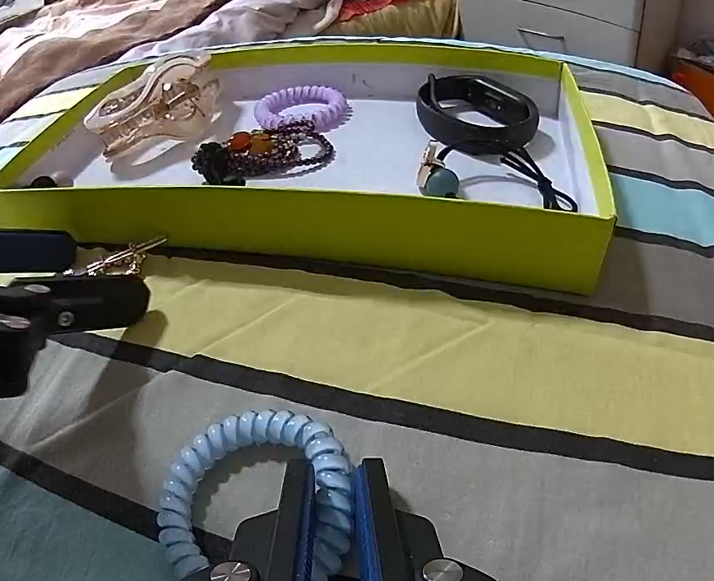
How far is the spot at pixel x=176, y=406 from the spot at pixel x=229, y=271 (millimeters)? 58
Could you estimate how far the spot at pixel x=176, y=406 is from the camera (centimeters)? 14.3
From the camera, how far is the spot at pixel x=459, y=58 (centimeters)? 25.5
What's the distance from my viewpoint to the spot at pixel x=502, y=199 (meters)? 0.201
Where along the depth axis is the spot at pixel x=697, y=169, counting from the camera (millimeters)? 221
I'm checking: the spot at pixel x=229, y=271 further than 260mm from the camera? No
